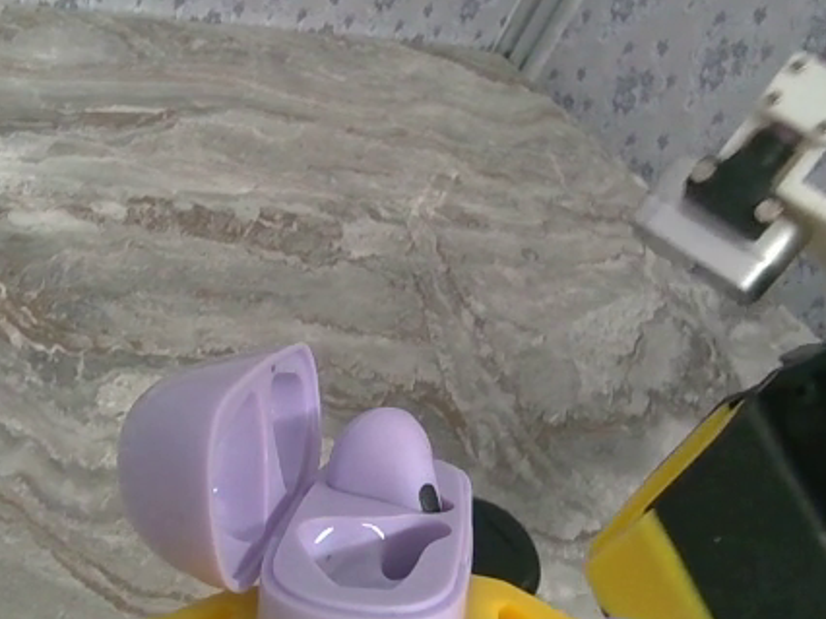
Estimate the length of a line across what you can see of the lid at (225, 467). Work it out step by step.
Physical size ~ 2.3 cm
Endpoints: (205, 365), (249, 586)
Apparent size = sqrt((249 - 205)**2 + (586 - 365)**2) = 225 px
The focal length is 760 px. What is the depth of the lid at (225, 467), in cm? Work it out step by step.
Depth = focal length * physical size / apparent size = 760 * 2.3 / 225 = 7.8 cm
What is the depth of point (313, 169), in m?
0.464
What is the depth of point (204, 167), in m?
0.421
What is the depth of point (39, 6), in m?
0.472
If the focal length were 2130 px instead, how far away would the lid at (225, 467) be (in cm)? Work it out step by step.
Depth = focal length * physical size / apparent size = 2130 * 2.3 / 225 = 21.8 cm
